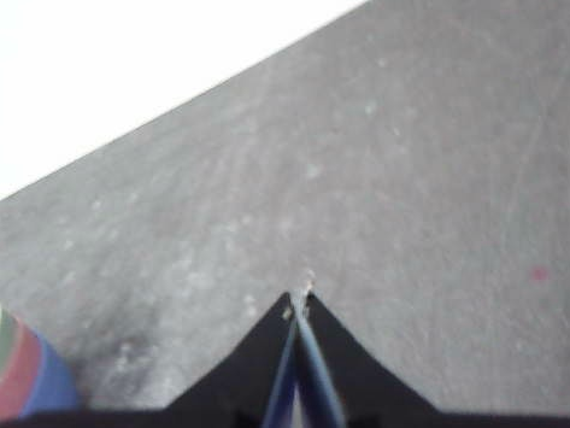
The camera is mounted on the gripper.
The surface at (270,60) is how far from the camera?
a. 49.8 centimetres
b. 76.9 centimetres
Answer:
b.
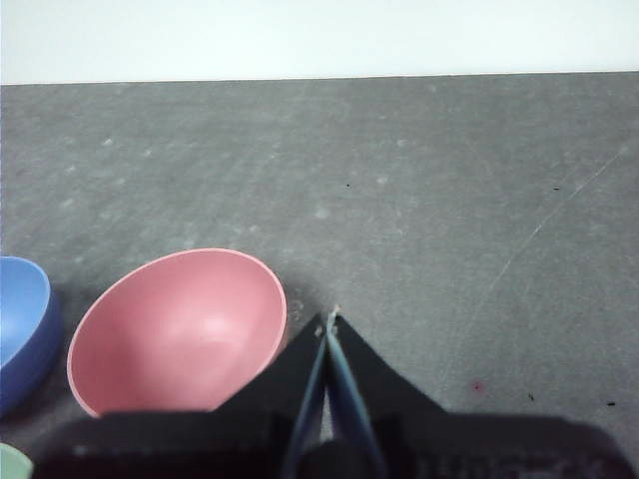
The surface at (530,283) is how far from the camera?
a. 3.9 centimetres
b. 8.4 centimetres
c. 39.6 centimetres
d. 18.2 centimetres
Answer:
c.
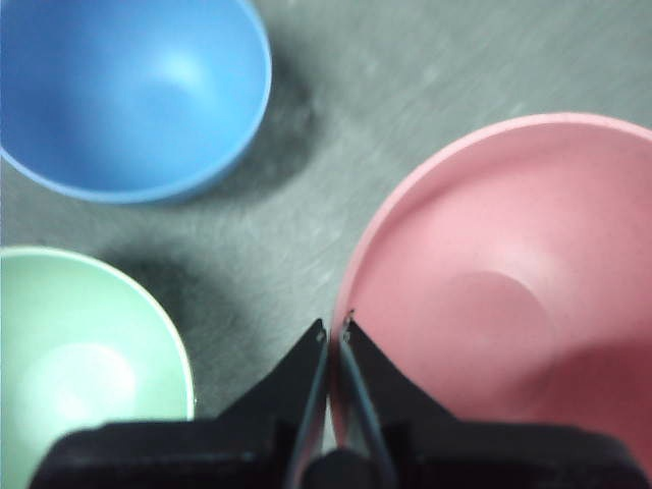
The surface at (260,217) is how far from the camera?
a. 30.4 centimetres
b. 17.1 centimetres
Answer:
a.
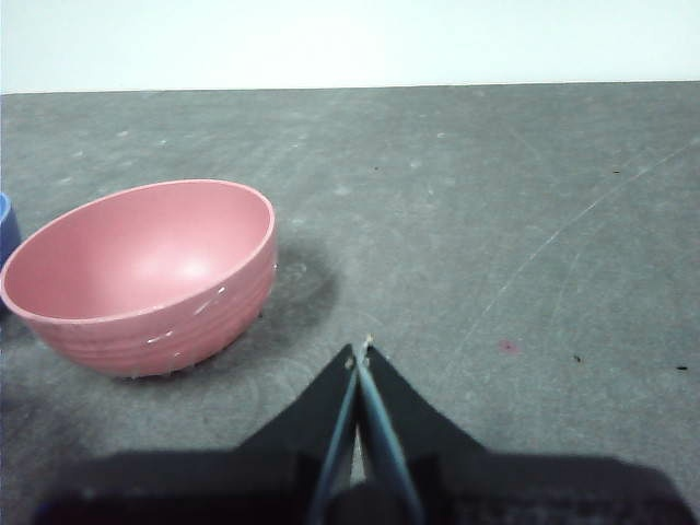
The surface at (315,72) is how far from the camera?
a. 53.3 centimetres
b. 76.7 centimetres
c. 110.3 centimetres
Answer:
b.
